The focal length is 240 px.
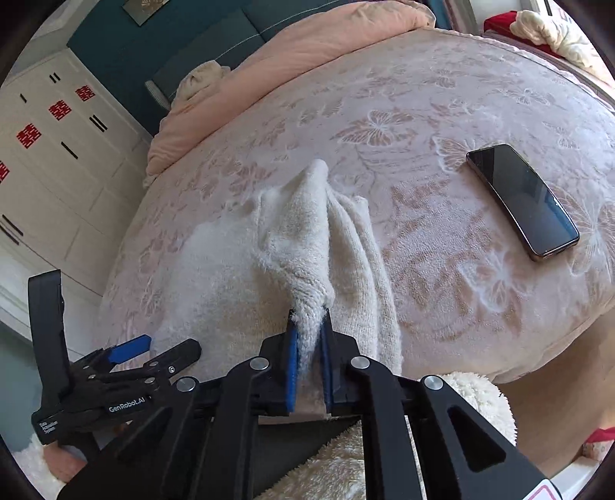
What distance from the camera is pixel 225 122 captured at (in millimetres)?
881

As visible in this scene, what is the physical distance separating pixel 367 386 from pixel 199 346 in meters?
0.150

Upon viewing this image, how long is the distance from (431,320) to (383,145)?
0.844ft

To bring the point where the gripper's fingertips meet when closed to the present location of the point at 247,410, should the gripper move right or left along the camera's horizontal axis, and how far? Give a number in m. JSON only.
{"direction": "left", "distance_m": 0.019}

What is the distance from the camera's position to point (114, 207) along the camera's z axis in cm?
127.6

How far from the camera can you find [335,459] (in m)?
0.134

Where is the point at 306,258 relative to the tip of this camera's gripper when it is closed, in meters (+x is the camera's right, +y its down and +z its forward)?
(-0.003, -0.037, 0.020)

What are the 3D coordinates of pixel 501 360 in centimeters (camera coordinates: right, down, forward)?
(15.7, 8.3, 13.4)

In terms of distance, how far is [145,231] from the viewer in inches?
25.61

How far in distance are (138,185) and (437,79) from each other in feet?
6.802

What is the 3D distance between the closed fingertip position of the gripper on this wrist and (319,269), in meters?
0.034

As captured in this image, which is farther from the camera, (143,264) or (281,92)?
(281,92)

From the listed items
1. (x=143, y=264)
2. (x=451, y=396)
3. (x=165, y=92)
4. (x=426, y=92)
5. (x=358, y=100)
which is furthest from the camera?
(x=165, y=92)

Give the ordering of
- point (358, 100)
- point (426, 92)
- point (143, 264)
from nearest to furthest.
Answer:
point (426, 92) → point (358, 100) → point (143, 264)

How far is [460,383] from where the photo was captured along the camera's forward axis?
0.433 feet

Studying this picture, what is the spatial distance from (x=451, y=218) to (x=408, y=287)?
8.6cm

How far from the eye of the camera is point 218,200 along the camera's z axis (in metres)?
0.465

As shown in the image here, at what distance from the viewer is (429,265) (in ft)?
0.638

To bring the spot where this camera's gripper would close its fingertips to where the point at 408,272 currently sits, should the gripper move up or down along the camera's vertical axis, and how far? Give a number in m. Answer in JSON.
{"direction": "up", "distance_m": 0.025}

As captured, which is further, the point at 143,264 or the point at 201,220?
the point at 143,264

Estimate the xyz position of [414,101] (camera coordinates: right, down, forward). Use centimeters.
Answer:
(20.0, -29.8, 34.7)

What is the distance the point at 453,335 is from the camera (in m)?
0.159

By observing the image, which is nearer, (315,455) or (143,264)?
(315,455)

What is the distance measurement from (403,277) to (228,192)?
0.389m

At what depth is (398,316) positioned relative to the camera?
188mm

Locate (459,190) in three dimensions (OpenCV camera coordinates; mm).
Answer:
(165, -74, 216)

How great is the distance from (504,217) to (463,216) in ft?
0.154
